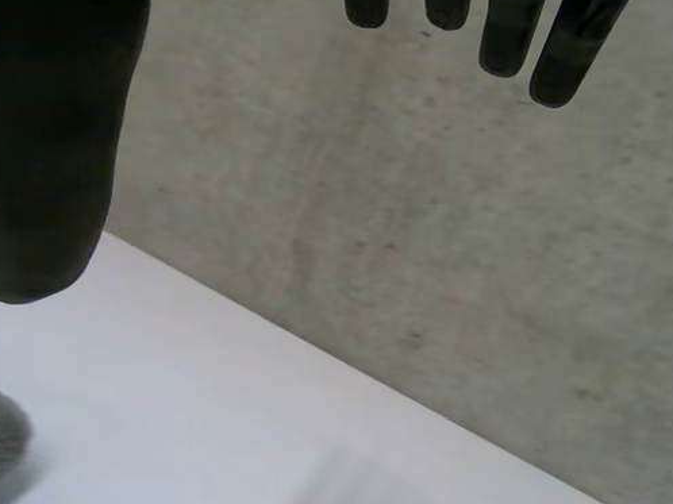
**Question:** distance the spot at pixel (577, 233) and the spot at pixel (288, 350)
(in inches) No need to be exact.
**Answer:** 15

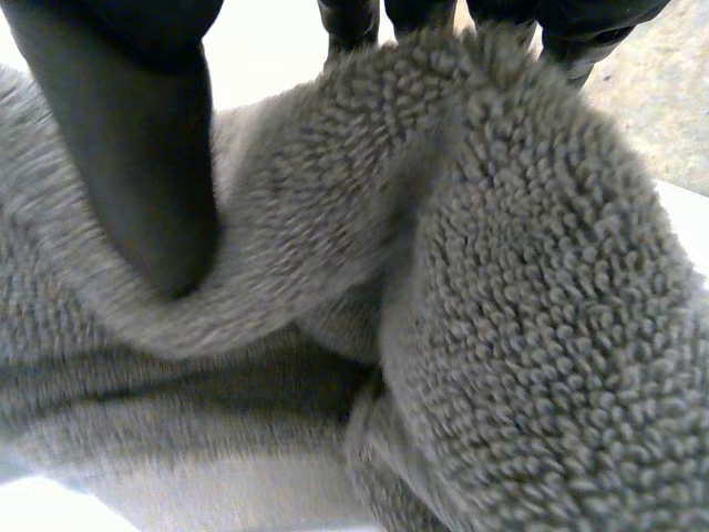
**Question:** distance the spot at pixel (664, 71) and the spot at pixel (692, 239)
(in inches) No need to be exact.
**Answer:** 11

